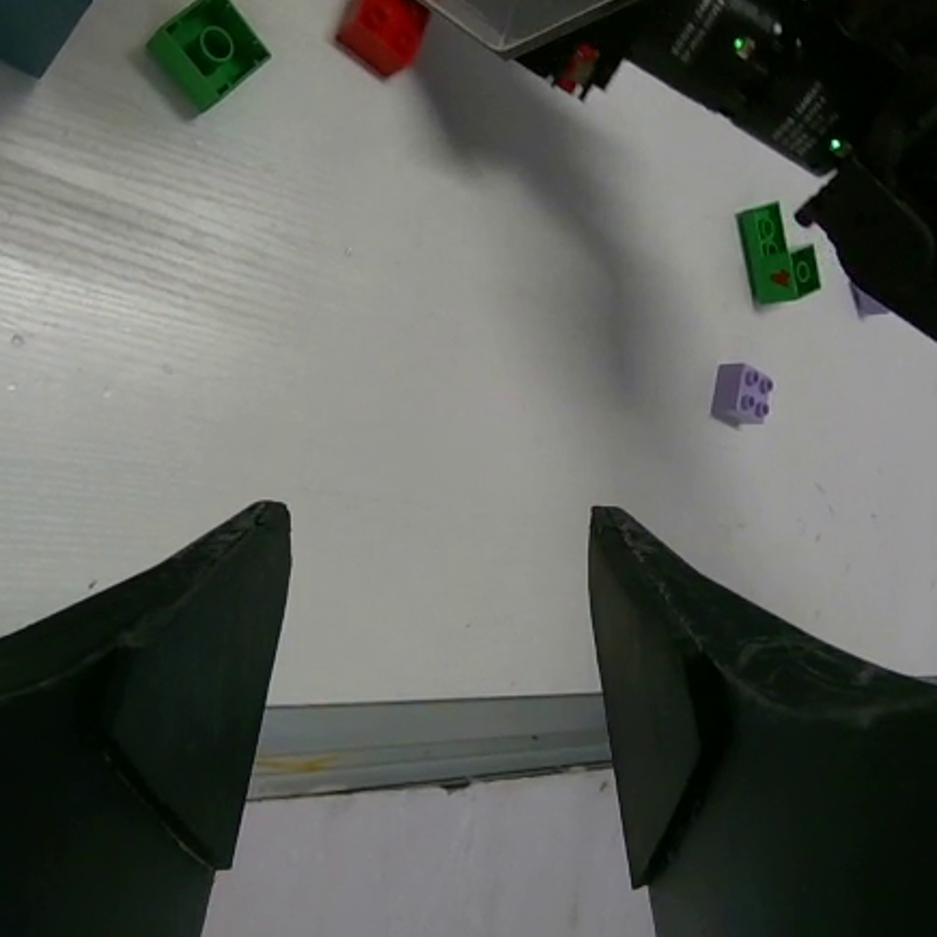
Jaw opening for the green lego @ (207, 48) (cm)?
About 3.6 cm
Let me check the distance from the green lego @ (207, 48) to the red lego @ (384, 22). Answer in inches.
About 3.4 in
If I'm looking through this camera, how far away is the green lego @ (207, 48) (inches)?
About 12.9 in
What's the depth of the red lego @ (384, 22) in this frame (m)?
About 0.374 m
